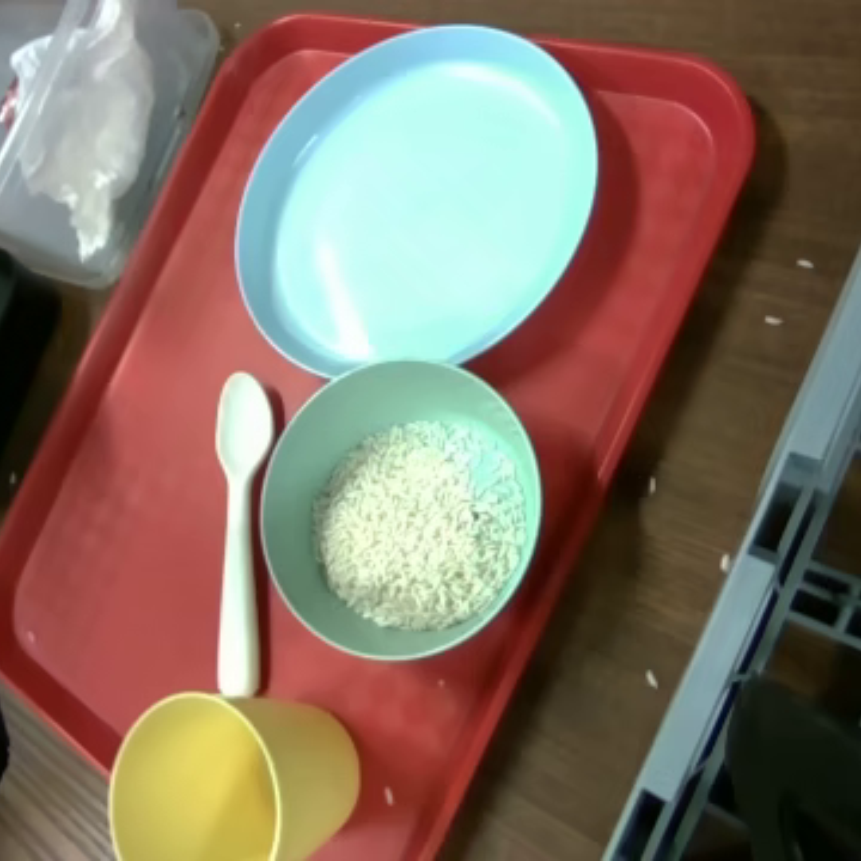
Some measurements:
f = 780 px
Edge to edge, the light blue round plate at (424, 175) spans 0.185 m.
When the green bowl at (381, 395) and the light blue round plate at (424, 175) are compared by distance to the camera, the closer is the green bowl.
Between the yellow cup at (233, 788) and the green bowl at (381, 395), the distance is 0.177 m.
